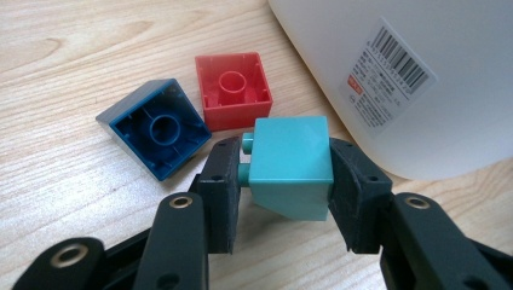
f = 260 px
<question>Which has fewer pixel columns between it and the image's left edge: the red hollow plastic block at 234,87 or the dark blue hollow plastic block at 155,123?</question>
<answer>the dark blue hollow plastic block</answer>
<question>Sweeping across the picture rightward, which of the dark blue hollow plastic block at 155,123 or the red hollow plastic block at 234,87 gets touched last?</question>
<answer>the red hollow plastic block</answer>
